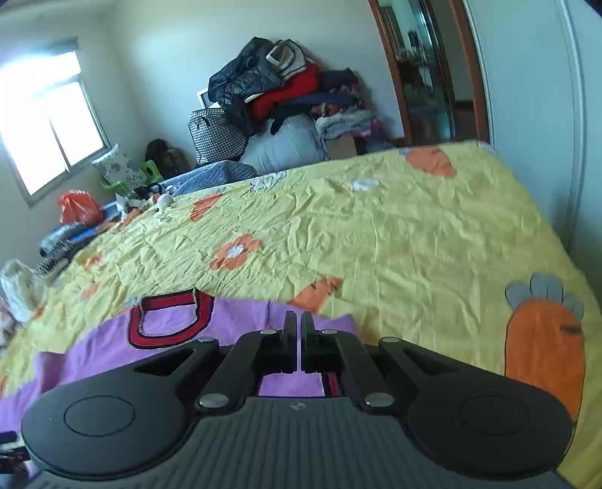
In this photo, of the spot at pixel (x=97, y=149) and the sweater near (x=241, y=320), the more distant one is the spot at pixel (x=97, y=149).
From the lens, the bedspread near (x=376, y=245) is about thirty-seven centimetres away.
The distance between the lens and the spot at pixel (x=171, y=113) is two hundred fifty-four centimetres.
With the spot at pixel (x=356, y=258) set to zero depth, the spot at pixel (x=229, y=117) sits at one hundred forty-seven centimetres.
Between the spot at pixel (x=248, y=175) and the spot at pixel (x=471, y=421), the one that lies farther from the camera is the spot at pixel (x=248, y=175).
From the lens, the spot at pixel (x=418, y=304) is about twenty-seven centimetres away.
